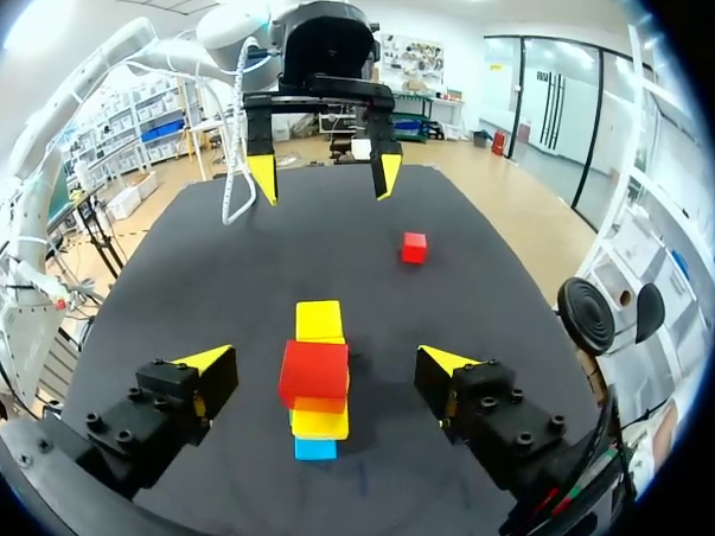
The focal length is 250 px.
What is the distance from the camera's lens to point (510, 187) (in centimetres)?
247.5

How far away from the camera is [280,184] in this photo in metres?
0.507

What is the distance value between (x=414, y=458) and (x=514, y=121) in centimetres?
470.1

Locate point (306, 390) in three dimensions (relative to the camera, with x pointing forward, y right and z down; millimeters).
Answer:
(100, -22, 55)

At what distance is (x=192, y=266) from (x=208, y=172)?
3.037 metres

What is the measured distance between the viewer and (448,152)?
3234 mm

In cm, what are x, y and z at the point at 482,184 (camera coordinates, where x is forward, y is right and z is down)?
(245.7, 141.4, -91.8)

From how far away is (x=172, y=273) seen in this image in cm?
30.0

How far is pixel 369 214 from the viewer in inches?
16.70

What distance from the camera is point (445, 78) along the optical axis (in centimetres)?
330.1

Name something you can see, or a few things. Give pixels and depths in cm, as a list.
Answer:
- red cube (313, 370): 10.7 cm

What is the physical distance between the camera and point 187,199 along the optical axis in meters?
0.467

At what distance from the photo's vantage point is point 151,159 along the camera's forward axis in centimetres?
313.4

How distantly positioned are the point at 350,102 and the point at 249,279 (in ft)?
0.787

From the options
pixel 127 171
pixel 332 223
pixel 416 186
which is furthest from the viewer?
pixel 127 171

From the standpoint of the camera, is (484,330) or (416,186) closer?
(484,330)

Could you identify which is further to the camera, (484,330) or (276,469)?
(484,330)

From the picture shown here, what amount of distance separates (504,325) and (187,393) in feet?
1.017
